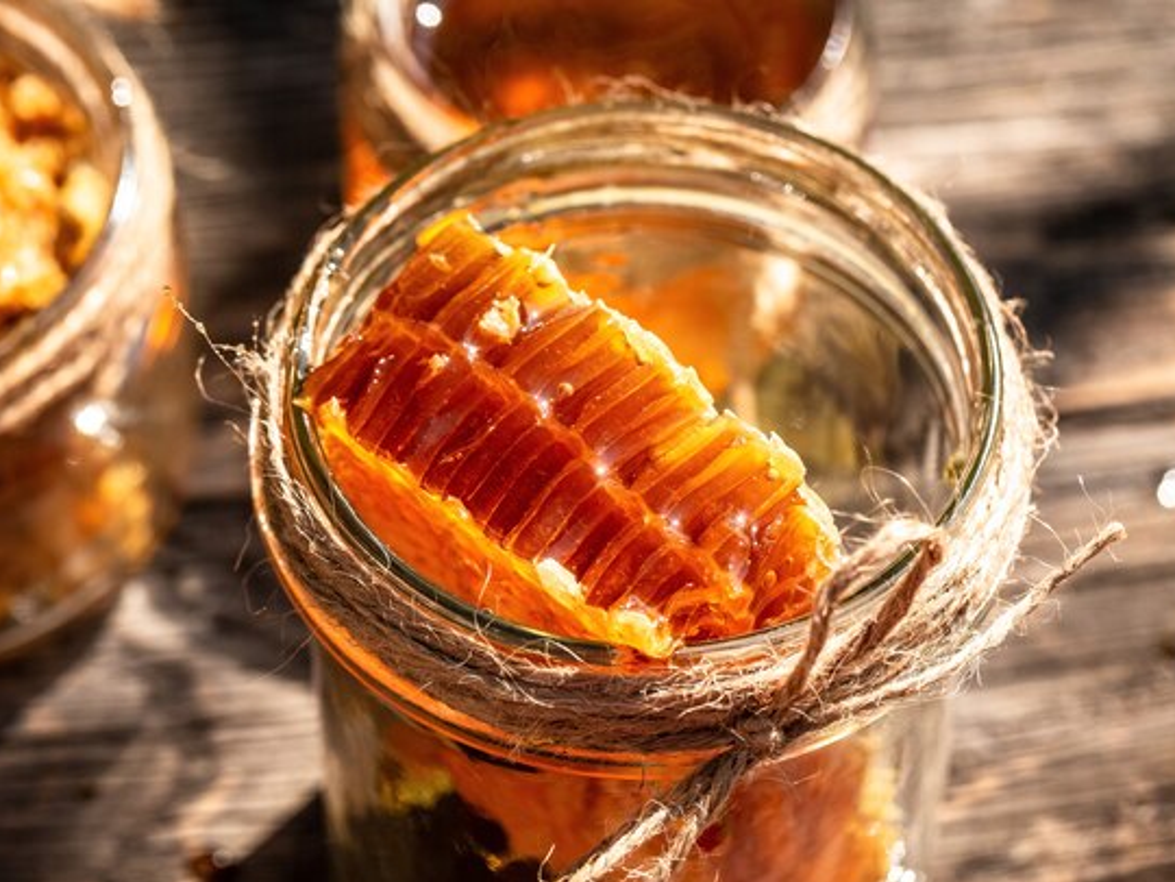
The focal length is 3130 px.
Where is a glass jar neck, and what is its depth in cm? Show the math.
Location: (614, 181)
Opposite edges: (255, 475), (921, 207)
Size in the image = √((921 - 255)² + (475 - 207)²) = 718 px
Physical size ≈ 7.5 cm
Depth = focal length × physical size / size in the image = 3130 × 7.5 / 718 = 32.7 cm
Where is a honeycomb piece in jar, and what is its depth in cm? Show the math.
Location: (558, 460)
Opposite edges: (353, 334), (810, 604)
Size in the image = √((810 - 353)² + (604 - 334)²) = 531 px
Physical size ≈ 4.9 cm
Depth = focal length × physical size / size in the image = 3130 × 4.9 / 531 = 28.9 cm
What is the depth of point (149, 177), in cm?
38.2
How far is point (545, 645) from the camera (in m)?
0.28
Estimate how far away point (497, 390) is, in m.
0.29
